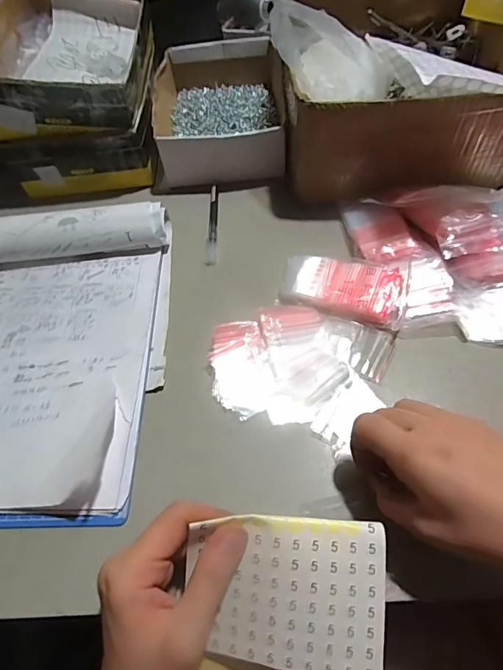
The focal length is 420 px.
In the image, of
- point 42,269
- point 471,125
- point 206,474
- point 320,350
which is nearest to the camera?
point 206,474

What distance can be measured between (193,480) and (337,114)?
0.373 metres

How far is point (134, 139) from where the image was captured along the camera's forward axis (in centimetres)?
50.5

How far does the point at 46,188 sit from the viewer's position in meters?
0.551

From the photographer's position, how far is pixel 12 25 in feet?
1.837

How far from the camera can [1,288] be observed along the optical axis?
0.460m

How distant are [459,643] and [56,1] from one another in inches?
35.71

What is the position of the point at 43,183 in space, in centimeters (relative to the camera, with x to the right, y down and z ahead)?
(-27.4, -20.0, 54.6)

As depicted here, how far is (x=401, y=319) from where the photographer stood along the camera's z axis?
1.278 feet

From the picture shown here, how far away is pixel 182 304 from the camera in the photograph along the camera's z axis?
43.6 cm

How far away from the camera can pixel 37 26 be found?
596 mm

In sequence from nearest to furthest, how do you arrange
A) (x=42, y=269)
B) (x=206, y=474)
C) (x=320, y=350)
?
1. (x=206, y=474)
2. (x=320, y=350)
3. (x=42, y=269)

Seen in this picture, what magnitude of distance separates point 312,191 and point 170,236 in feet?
0.578

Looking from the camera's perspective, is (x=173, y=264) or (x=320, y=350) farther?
(x=173, y=264)

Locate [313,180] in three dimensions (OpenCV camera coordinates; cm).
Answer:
(7.2, -18.0, 48.3)

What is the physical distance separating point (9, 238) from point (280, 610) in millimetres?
447

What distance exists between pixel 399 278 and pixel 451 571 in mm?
245

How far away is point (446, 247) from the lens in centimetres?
39.3

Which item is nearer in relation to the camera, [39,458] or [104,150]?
[39,458]

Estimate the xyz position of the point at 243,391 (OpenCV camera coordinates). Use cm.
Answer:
(-0.7, 5.0, 36.8)

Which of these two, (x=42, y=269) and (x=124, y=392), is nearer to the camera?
(x=124, y=392)

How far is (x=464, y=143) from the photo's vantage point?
17.21 inches

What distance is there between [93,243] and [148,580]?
1.121 feet
